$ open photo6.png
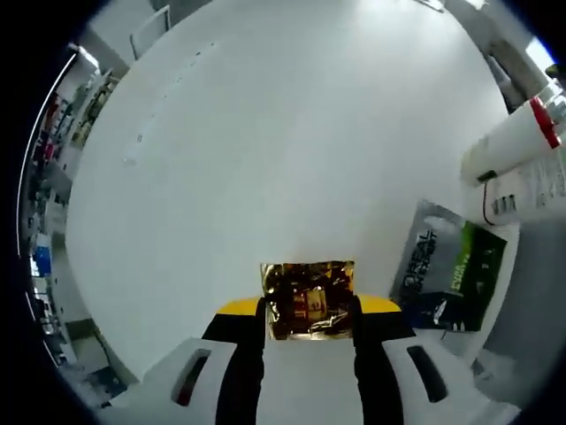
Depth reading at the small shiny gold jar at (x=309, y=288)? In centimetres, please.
Around 11.3cm.
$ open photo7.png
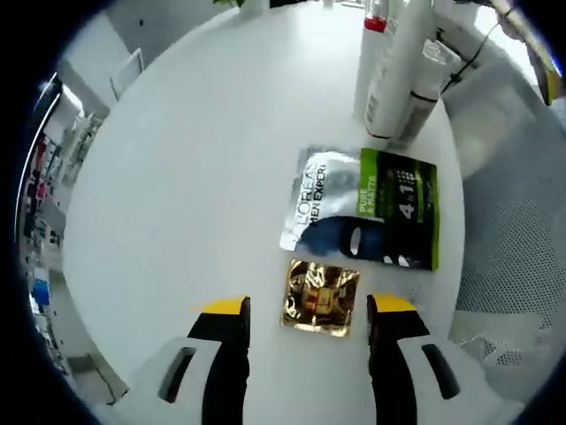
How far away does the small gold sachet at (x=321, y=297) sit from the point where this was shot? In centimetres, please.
Around 15.3cm.
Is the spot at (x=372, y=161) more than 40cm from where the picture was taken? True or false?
False.
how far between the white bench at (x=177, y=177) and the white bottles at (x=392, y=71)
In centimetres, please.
Around 25.8cm.
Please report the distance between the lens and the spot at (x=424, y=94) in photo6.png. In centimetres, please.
Around 15.7cm.
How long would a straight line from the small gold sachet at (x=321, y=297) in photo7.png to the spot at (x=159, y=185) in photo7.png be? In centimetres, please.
Around 25.2cm.
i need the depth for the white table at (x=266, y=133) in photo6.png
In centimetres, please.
Around 16.9cm.
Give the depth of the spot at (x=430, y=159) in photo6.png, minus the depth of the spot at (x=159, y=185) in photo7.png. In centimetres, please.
-5.8cm.
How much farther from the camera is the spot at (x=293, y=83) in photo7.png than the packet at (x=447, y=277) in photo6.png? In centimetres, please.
9.3cm.
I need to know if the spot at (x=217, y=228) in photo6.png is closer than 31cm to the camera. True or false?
True.
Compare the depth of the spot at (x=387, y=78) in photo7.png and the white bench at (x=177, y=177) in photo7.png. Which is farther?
The white bench at (x=177, y=177) in photo7.png.
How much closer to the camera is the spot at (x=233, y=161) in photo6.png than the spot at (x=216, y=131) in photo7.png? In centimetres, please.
4.7cm.
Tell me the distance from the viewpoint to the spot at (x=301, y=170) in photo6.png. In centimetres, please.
Around 16.1cm.
